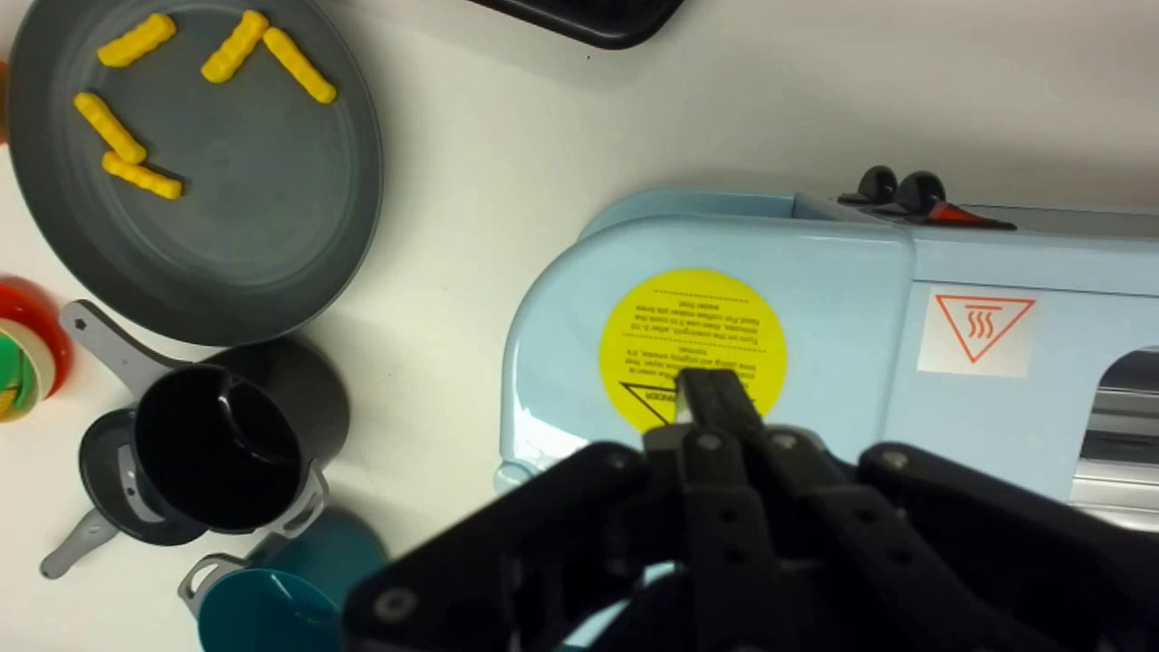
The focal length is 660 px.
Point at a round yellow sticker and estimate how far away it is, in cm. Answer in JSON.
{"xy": [694, 320], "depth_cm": 23.1}
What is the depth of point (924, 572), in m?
0.09
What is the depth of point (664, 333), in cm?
23.3
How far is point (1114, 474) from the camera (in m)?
0.25
